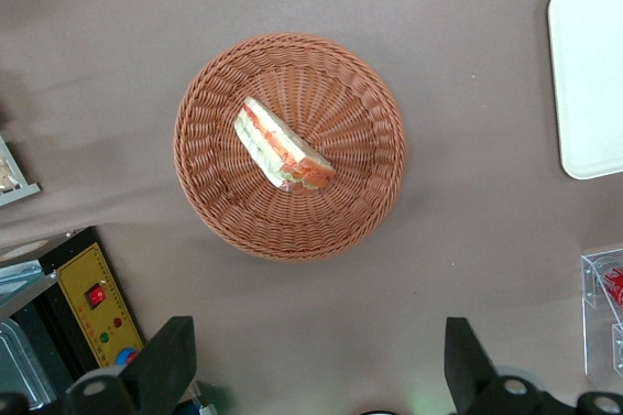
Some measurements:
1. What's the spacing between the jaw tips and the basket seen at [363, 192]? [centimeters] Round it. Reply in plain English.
43 cm from the fingertips.
